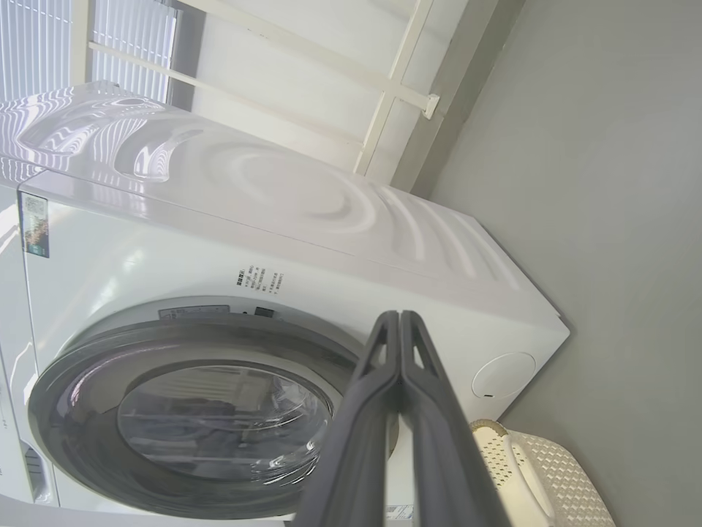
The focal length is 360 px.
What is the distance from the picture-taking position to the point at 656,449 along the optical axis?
1.219ft

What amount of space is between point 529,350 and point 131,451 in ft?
2.02

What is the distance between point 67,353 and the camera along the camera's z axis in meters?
0.40

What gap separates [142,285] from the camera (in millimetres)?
408

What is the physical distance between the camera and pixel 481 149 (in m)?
1.03

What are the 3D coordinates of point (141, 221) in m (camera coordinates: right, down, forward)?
(-0.214, -0.042, 0.392)

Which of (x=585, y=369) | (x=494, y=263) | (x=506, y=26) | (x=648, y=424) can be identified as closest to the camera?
(x=648, y=424)

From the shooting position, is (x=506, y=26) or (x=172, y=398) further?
(x=506, y=26)

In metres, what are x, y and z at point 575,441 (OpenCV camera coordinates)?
(0.331, 0.264, 0.477)

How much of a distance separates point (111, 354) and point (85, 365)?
33 mm

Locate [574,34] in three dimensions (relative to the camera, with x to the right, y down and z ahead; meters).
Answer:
(0.492, -0.509, 0.768)

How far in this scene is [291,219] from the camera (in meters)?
0.51

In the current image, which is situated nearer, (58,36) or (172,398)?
(172,398)

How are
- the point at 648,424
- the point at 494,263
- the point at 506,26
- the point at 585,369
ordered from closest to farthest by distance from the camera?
the point at 648,424
the point at 585,369
the point at 494,263
the point at 506,26

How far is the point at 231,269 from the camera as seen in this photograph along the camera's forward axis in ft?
1.34

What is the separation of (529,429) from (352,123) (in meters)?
1.07

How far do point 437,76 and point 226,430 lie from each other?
4.071ft

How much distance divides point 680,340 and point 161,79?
139.5cm

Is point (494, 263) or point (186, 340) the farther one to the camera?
point (494, 263)

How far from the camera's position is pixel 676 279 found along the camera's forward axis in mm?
414

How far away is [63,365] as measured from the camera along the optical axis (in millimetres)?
397

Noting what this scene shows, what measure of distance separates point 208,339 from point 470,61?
3.495 ft

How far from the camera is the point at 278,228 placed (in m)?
0.48
